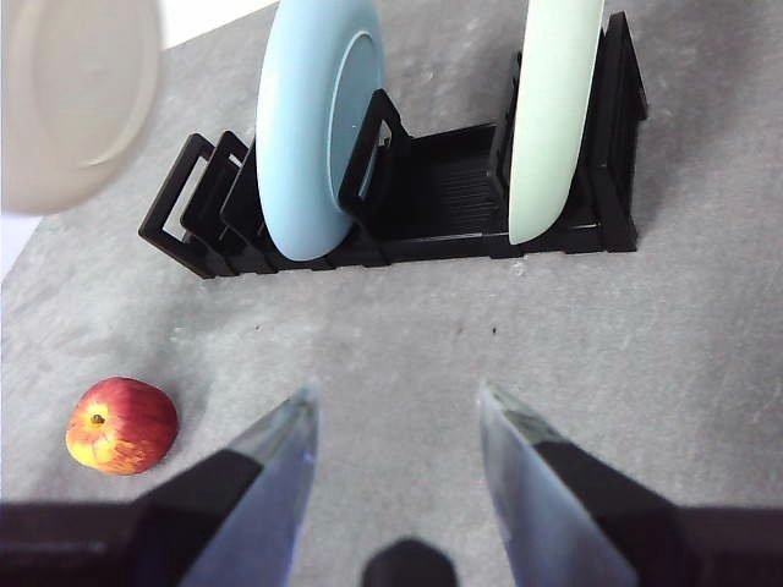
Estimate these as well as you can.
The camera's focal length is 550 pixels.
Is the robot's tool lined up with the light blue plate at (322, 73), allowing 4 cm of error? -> no
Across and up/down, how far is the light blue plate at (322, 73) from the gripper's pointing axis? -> left by 4.3 cm and up by 7.4 cm
